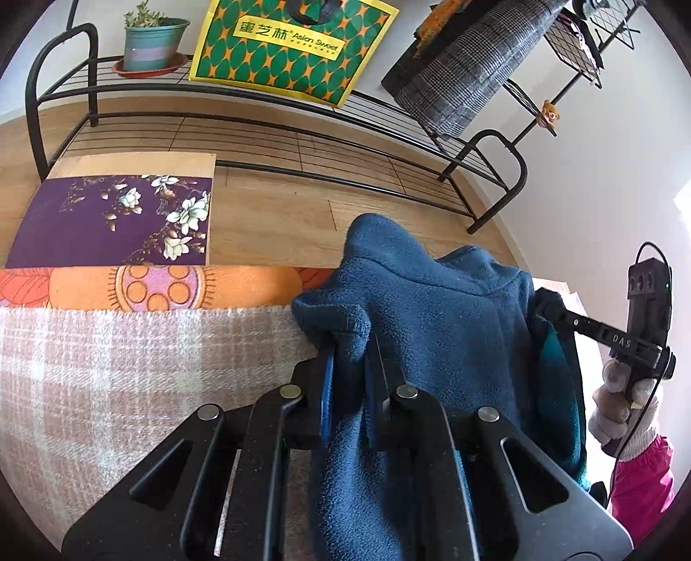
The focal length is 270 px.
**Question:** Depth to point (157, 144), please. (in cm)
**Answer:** 48.6cm

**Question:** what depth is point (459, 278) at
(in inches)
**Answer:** 6.9in

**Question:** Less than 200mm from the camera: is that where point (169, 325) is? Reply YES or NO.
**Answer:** YES

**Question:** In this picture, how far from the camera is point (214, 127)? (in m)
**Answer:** 0.596m

